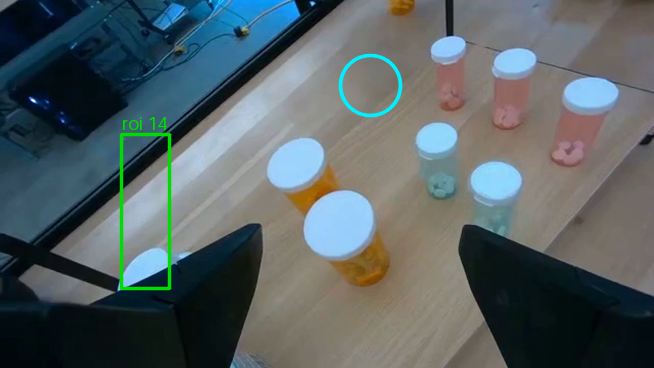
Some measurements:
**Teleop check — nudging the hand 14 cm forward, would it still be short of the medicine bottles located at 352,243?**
no

